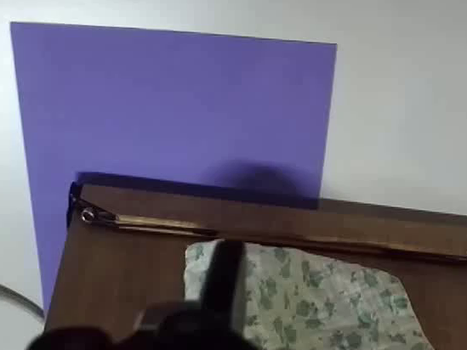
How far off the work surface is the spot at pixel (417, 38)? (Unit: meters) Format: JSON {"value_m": 0.000}
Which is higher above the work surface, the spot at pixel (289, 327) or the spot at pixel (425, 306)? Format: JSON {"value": "spot at pixel (289, 327)"}
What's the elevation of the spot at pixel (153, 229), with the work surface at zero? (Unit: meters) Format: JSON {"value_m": 0.049}
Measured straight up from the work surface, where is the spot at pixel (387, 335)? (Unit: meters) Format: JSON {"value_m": 0.129}
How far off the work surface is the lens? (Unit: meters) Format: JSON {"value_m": 0.518}
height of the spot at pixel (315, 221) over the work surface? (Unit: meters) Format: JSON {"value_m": 0.031}
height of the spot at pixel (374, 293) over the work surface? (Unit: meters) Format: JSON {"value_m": 0.102}
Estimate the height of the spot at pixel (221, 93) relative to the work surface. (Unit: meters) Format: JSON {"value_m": 0.000}
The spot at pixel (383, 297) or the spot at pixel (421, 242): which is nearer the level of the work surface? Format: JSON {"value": "spot at pixel (421, 242)"}
